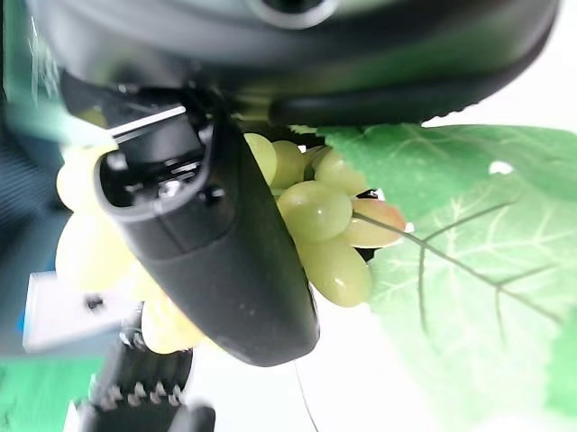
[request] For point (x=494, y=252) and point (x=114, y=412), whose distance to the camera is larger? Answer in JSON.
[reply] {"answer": "point (x=114, y=412)"}
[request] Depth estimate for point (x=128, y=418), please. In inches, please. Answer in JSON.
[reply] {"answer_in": 8}
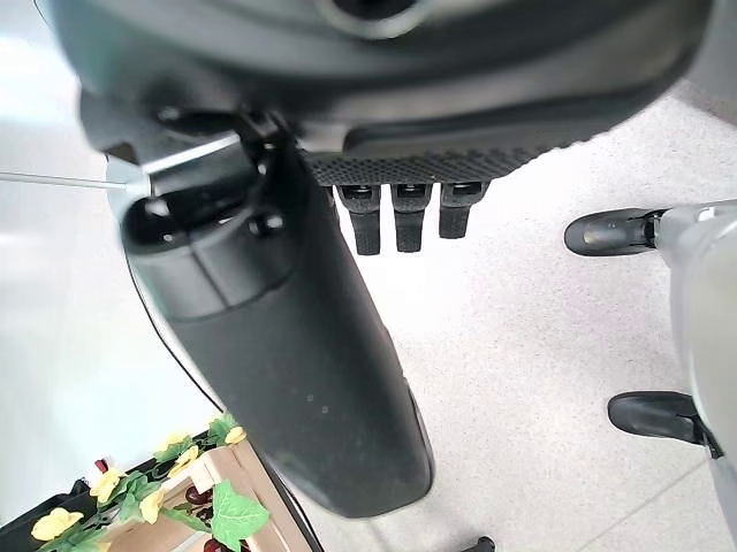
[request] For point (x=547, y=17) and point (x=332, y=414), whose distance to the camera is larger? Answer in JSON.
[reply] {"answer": "point (x=332, y=414)"}
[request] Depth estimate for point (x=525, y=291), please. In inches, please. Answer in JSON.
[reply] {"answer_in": 24}
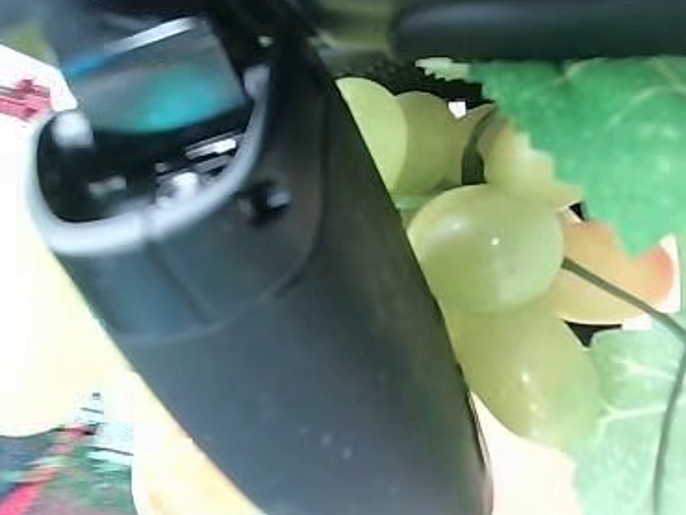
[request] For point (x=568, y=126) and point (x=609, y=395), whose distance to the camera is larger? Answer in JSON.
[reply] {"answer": "point (x=609, y=395)"}
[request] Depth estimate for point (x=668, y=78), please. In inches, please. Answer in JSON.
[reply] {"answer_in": 3}
